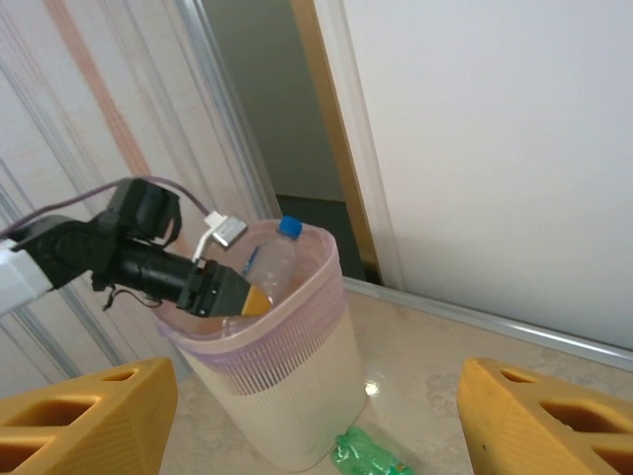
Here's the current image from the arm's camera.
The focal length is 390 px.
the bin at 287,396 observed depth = 501 mm
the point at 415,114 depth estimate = 693 mm
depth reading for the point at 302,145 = 2927 mm
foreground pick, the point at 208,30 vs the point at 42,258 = The point at 42,258
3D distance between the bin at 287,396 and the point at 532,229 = 487 mm
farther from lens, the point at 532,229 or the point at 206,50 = The point at 206,50
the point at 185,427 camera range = 719 mm
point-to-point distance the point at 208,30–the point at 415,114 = 466 mm
